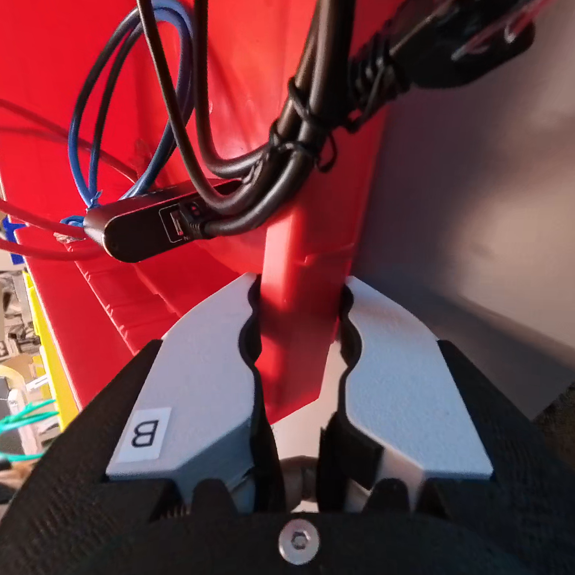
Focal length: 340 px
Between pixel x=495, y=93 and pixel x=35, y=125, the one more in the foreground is pixel x=495, y=93.
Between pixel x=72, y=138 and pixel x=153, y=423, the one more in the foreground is pixel x=153, y=423.
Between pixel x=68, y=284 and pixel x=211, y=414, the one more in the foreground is pixel x=211, y=414.
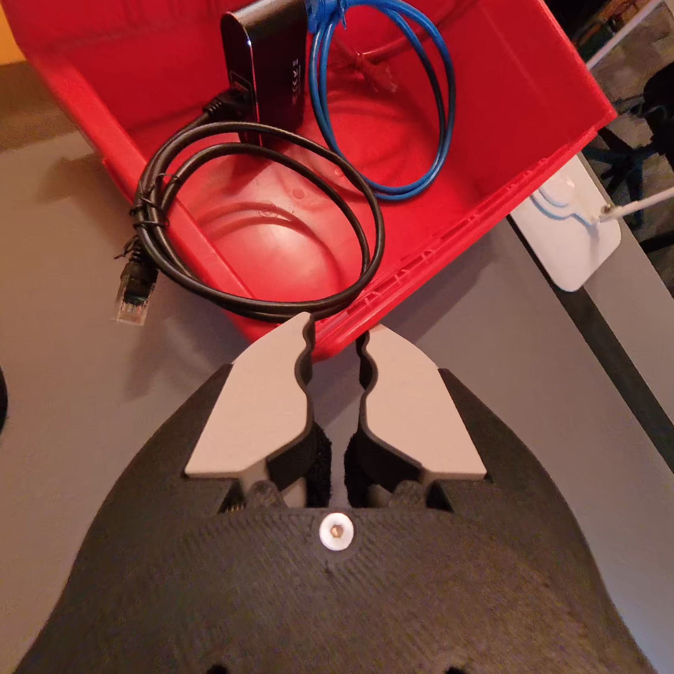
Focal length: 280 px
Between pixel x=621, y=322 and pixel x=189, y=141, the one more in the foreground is pixel x=189, y=141.
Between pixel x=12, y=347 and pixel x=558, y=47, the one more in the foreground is pixel x=12, y=347.
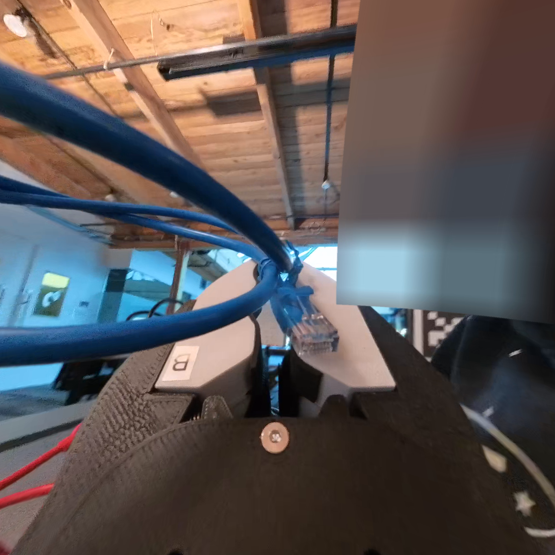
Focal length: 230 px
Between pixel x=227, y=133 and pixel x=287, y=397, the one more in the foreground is pixel x=287, y=397.
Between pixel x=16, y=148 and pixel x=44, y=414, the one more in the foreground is pixel x=44, y=414.
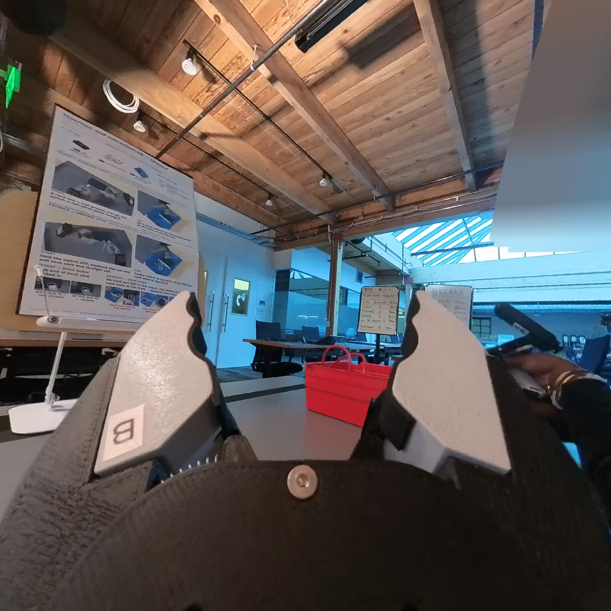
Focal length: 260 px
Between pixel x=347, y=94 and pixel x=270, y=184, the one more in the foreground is pixel x=347, y=94.
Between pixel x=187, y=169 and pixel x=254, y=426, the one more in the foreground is pixel x=254, y=426.
